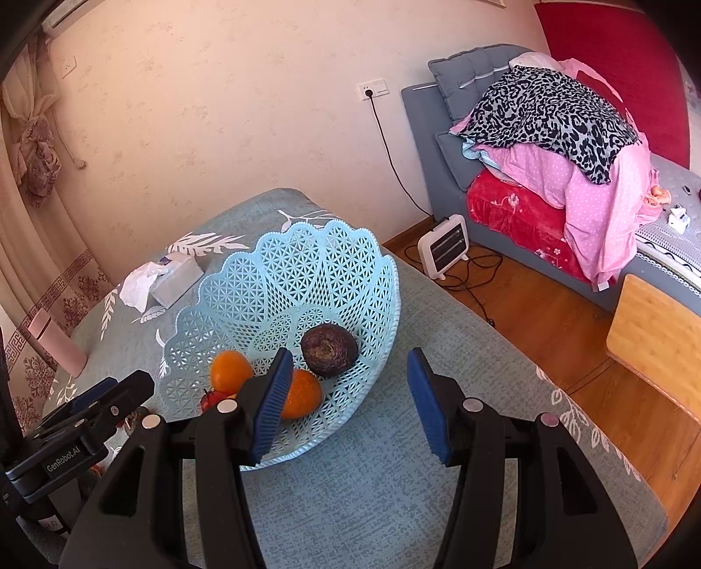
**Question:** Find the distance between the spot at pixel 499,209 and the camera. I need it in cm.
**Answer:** about 105.3 cm

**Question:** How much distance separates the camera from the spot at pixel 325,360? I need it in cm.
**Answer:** about 18.0 cm

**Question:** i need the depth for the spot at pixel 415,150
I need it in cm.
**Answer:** about 134.3 cm

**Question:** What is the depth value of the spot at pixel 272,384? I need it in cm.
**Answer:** about 8.9 cm

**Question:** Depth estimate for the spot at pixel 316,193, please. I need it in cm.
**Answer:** about 121.2 cm

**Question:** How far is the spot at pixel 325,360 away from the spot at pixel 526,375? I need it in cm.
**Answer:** about 13.9 cm

